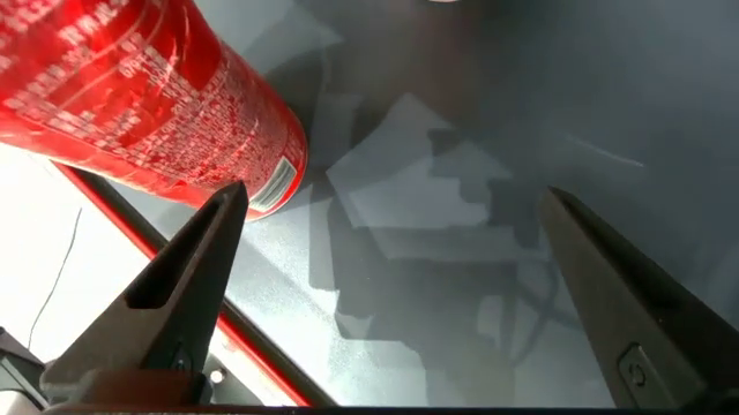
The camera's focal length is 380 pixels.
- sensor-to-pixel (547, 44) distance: 8.3 in
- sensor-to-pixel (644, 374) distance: 2.9 in
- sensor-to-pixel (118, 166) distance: 3.5 in
